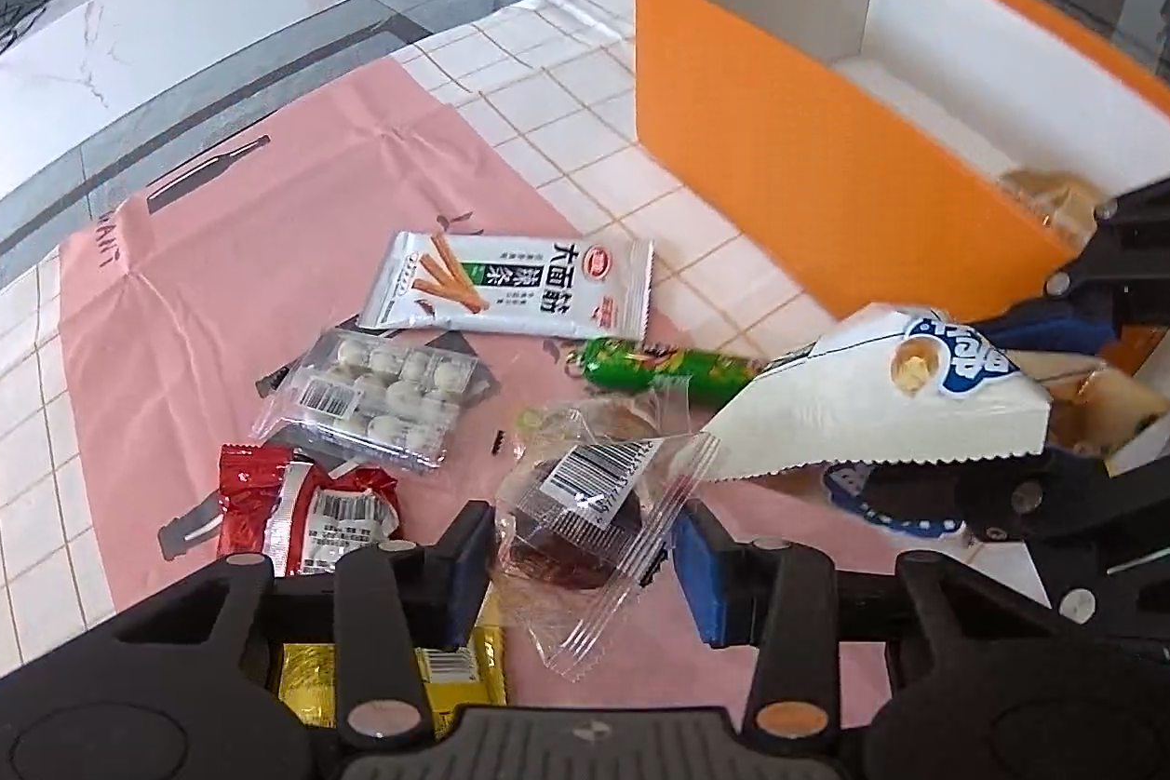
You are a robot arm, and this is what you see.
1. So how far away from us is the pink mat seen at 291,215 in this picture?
37.8 cm.
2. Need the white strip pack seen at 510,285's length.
13.7 cm.
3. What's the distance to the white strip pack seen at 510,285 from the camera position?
32.5 cm.
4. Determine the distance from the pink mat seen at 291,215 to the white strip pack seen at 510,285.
15.6 cm.
